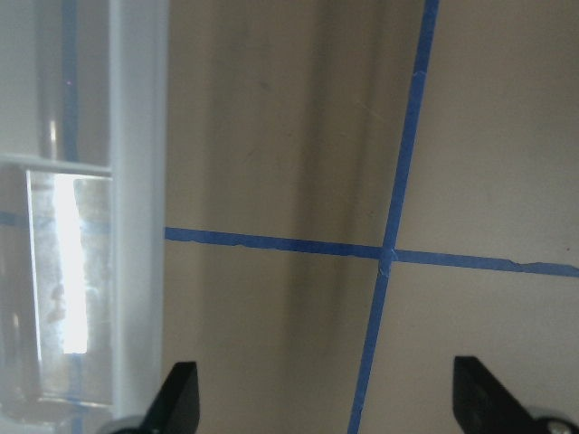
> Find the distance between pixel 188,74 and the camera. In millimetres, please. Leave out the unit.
287
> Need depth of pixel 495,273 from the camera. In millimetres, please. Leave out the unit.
344
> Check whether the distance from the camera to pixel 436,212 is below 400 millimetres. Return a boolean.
true
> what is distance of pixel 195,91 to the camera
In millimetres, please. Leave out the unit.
290
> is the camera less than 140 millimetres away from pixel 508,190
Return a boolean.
false
